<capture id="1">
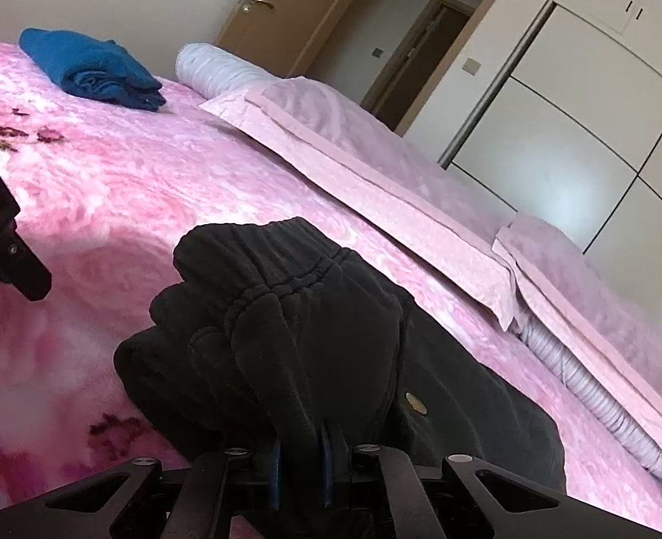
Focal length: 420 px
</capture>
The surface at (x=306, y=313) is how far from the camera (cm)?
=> Somewhere near 14.8 cm.
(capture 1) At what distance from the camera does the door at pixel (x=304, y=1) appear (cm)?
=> It's 206.0 cm away.
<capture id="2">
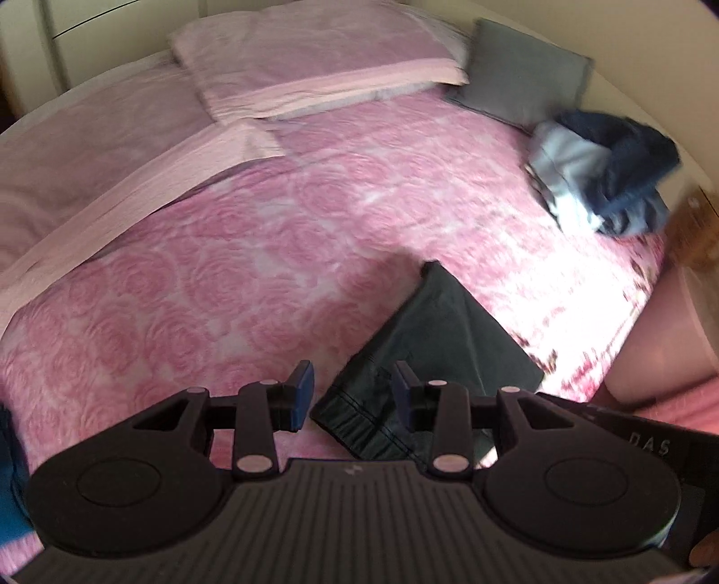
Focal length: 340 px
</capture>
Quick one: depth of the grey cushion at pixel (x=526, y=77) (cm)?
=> 79.7 cm, roughly.
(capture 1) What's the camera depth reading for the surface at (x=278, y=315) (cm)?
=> 13.2 cm, roughly.
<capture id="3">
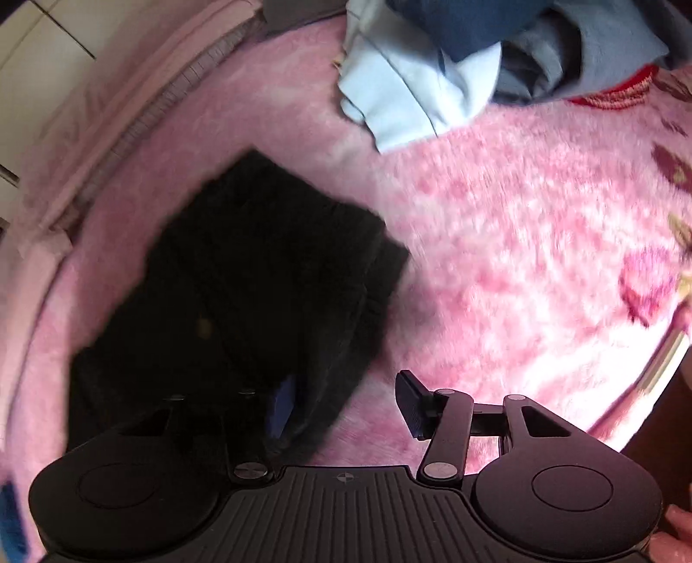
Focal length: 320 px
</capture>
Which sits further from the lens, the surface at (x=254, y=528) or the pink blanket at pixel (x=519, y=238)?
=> It would be the pink blanket at pixel (x=519, y=238).
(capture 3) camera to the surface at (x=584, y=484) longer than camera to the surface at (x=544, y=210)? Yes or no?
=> no
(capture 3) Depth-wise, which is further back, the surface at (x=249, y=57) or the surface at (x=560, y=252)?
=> I think the surface at (x=249, y=57).
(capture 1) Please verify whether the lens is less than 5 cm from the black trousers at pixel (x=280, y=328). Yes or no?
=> no
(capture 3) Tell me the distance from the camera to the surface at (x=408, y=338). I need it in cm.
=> 18.9 cm or so.
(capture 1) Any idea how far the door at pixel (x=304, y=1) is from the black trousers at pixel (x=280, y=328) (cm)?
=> About 248.7 cm, straight-line.
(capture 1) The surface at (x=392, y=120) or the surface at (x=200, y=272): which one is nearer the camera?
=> The surface at (x=200, y=272), by the look of it.
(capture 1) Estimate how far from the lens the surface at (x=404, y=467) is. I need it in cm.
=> About 8.3 cm.
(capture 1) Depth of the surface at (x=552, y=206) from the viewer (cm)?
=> Roughly 203.2 cm.
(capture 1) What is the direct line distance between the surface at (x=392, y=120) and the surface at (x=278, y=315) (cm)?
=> It comes to 363.3 cm.
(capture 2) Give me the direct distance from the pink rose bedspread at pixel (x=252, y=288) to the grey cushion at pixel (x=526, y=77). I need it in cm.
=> Straight line: 99.9 cm.
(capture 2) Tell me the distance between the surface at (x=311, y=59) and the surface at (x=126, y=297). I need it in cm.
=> Around 63.7 cm.
